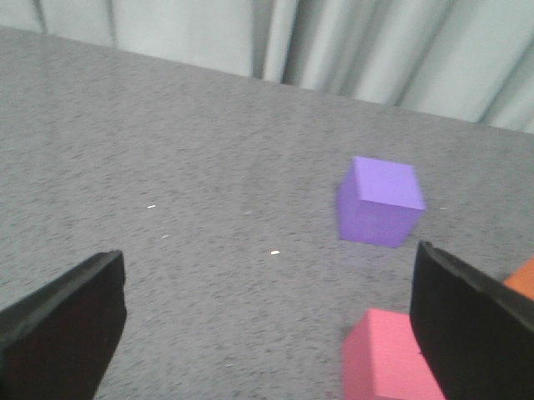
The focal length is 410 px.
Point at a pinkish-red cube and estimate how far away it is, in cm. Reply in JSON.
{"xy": [384, 358], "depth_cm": 26.8}
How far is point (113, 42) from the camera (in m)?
0.58
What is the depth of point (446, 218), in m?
0.46
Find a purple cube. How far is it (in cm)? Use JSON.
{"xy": [380, 202], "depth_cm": 36.9}
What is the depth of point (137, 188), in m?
0.41
